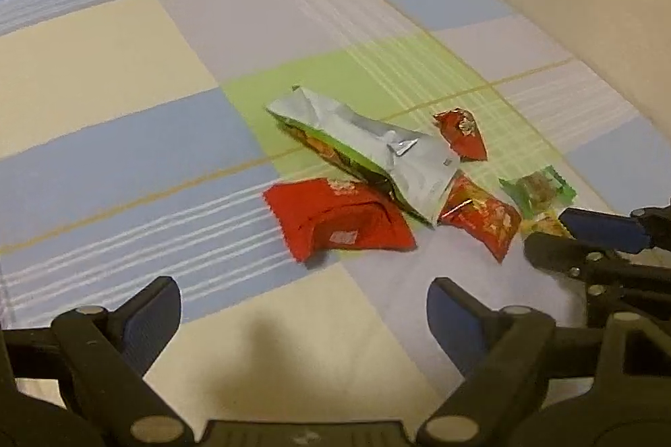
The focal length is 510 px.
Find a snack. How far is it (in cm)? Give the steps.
Position in the image: (410, 166)
Opposite edges: (290, 93), (448, 189)
Span in pixels = sqrt((448 - 290)^2 + (189 - 93)^2) = 185 px
Real span ≈ 10.6 cm
Depth = focal length * real span / span in pixels = 510 * 10.6 / 185 = 29.2 cm
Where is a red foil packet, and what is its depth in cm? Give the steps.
Position in the image: (319, 212)
Opposite edges: (279, 223), (399, 209)
Span in pixels = sqrt((399 - 279)^2 + (223 - 209)^2) = 121 px
Real span ≈ 6.1 cm
Depth = focal length * real span / span in pixels = 510 * 6.1 / 121 = 25.7 cm
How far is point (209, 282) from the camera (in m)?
0.24
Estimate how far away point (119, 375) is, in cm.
7.3
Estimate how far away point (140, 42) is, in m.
0.36
